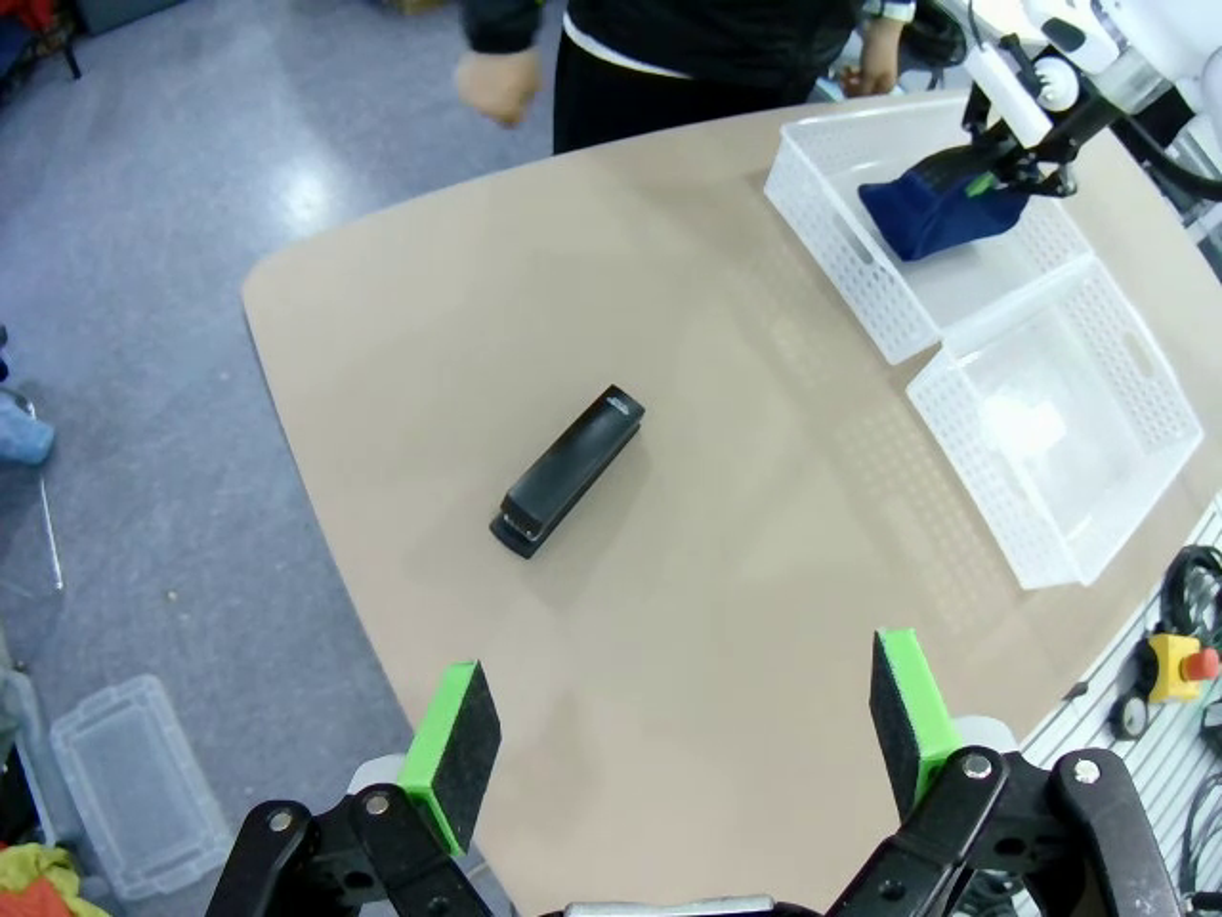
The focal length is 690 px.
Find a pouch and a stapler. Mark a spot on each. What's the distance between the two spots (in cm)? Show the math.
Pouch: at (934, 214), depth ≈ 49.2 cm
Stapler: at (569, 472), depth ≈ 39.4 cm
Offset across the image ≈ 35.2 cm
Depth offset = 49.2 - 39.4 = 9.8 cm
Distance = √(offset across the image² + depth offset²) = √(35.2² + 9.8²) = 36.5 cm
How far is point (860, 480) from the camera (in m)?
0.491
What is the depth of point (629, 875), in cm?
37.0
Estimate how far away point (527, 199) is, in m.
0.522
